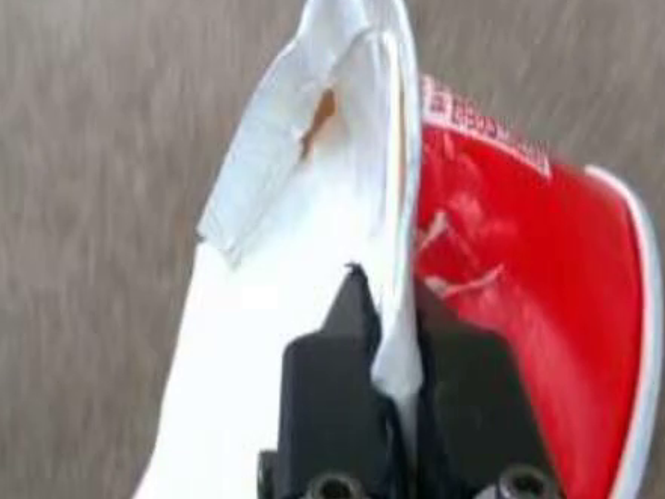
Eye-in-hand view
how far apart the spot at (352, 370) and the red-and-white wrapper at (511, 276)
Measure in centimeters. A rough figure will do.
They're about 5 cm apart.

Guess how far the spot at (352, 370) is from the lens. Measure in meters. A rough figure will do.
Maybe 0.11 m.

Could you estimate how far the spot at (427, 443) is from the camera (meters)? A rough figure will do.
Its depth is about 0.11 m.

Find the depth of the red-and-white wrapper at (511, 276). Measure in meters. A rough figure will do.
Approximately 0.15 m.

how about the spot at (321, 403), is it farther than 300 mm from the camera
no

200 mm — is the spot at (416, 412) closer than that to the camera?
yes

